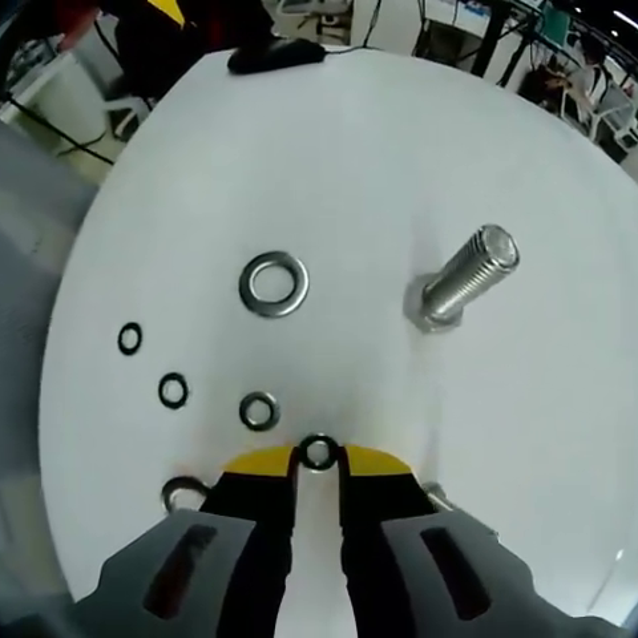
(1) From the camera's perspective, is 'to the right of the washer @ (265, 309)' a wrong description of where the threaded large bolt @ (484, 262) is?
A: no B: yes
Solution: A
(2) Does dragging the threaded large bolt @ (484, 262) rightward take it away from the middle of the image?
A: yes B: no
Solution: A
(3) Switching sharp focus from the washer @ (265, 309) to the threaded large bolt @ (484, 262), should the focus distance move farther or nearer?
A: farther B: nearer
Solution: B
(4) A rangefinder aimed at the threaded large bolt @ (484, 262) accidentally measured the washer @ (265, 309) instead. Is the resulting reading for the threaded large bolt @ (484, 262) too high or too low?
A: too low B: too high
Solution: B
